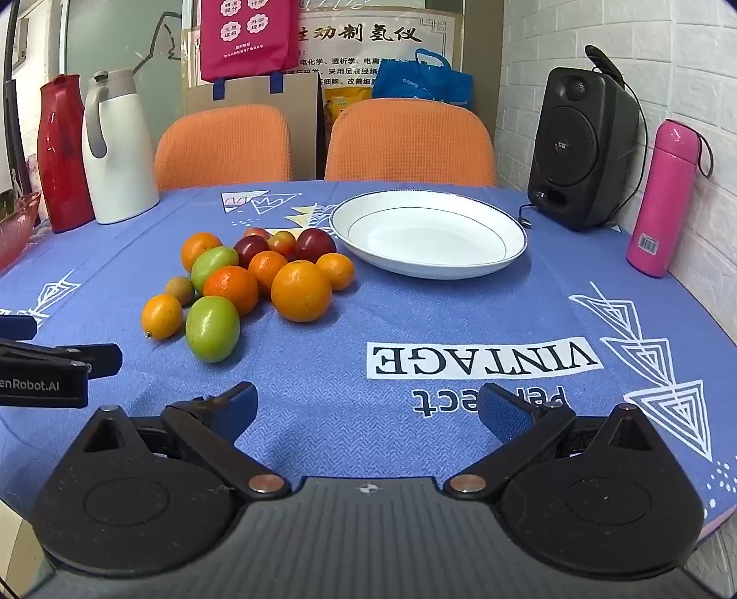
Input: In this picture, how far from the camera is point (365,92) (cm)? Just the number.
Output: 96.6
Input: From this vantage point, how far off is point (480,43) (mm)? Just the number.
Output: 853
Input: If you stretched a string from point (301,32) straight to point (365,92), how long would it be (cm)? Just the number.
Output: 31.6
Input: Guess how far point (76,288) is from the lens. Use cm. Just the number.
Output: 28.5
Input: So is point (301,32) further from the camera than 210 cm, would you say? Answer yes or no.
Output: No
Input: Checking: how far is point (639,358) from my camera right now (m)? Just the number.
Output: 0.216
